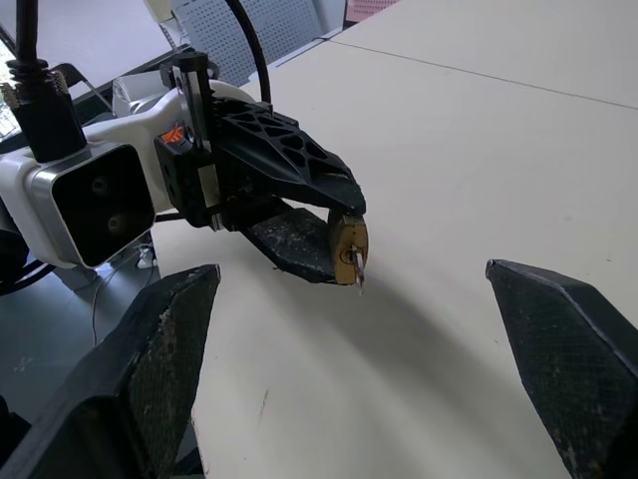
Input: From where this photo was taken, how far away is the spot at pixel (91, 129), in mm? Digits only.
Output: 167
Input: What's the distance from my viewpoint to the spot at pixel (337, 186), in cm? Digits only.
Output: 12.9
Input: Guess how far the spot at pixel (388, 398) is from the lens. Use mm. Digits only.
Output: 198
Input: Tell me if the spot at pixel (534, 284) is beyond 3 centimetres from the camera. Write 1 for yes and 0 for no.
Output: 1
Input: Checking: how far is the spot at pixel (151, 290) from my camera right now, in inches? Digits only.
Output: 3.1
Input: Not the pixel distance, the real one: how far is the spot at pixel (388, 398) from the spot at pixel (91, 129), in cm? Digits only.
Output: 18.7
